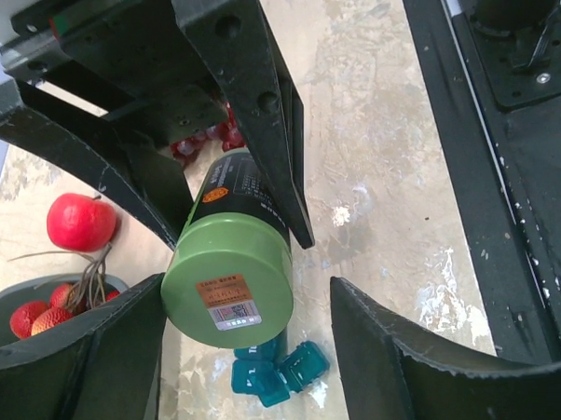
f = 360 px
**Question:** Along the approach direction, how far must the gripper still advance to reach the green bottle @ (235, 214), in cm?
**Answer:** 1.6 cm

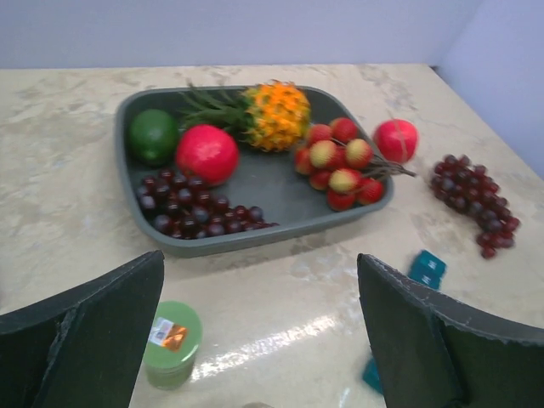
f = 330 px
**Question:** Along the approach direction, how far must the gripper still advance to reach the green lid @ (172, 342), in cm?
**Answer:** 0.6 cm

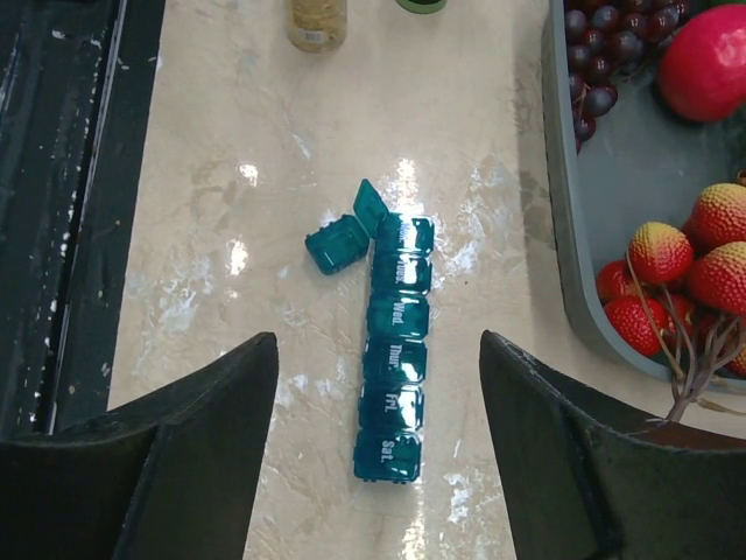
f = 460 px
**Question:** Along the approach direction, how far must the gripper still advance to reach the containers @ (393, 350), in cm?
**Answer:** 7.4 cm

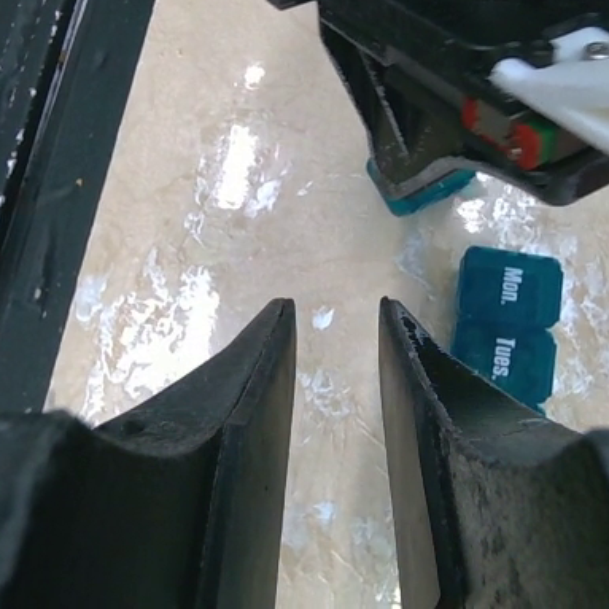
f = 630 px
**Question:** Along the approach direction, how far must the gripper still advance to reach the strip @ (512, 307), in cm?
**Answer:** 5.2 cm

